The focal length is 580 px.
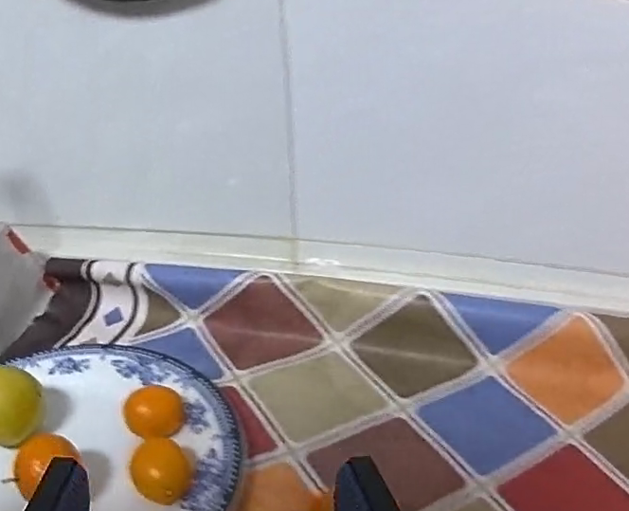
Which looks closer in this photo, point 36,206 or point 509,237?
point 509,237

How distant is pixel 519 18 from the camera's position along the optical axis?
1.043ft

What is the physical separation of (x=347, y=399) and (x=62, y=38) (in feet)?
1.05

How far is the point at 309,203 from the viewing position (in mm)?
404

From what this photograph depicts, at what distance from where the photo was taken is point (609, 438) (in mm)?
320

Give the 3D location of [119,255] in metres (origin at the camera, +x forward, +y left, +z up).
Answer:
(0.434, 0.150, 0.001)

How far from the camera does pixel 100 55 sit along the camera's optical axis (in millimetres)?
377

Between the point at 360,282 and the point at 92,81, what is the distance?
23.8cm

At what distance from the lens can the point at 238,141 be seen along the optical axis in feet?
1.29

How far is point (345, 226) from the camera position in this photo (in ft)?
1.33

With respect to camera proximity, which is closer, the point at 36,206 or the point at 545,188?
the point at 545,188

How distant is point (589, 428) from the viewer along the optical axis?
33.0cm

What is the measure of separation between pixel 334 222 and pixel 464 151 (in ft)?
0.34

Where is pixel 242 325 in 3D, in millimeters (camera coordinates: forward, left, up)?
(415, 52, -50)

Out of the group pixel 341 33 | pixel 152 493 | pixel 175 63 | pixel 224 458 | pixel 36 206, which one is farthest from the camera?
pixel 36 206

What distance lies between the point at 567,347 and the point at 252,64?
27.6cm

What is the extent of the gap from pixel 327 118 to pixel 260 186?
0.227 feet

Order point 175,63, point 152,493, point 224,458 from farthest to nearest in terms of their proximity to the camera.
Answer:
point 175,63 → point 224,458 → point 152,493

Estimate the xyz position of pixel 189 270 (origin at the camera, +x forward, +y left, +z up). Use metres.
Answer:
(0.416, 0.090, -0.011)

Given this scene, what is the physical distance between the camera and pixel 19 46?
15.04 inches

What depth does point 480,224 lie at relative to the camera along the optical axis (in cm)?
38.6

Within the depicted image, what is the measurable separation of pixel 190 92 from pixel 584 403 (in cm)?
33.3

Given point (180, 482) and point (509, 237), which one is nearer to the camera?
point (180, 482)
